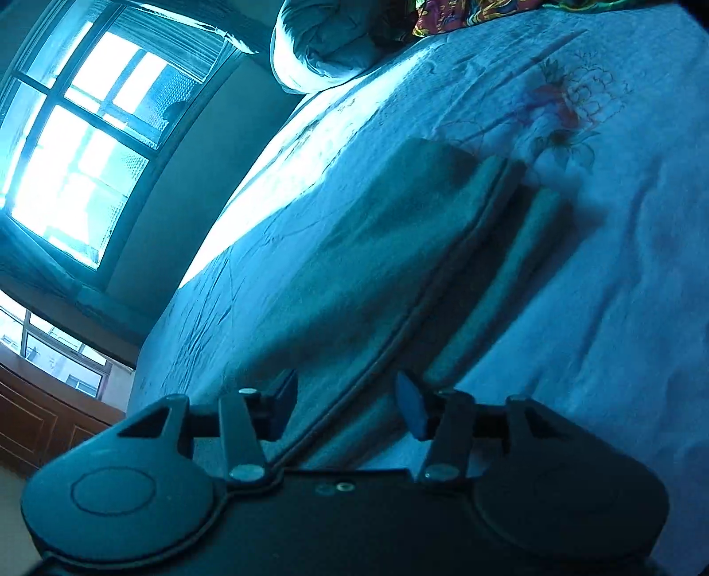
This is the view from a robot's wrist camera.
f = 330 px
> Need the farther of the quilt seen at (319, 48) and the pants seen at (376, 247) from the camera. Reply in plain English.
The quilt is the farther one.
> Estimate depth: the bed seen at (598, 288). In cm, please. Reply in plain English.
Somewhere near 9.7 cm.
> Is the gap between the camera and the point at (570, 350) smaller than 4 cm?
no
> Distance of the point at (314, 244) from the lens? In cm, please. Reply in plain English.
It's about 30.4 cm away.
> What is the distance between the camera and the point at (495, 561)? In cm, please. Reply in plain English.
The depth is 3.4 cm.
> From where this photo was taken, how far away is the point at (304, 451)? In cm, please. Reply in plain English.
Close to 16.7 cm.
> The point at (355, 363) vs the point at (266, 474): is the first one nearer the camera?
no
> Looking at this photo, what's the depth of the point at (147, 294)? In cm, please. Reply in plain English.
About 163.9 cm.
